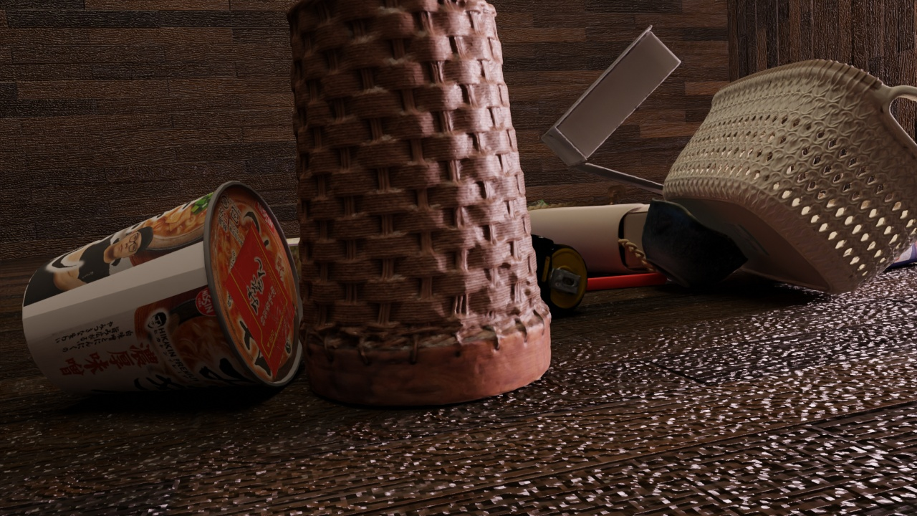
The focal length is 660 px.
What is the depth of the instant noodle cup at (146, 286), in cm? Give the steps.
Opposite edges: (22, 300), (301, 300)
True span ≈ 16.7 cm
Span in pixels = 301 - 22 = 279 px
Depth = focal length · true span / span in pixels = 660 · 16.7 / 279 = 39.5 cm
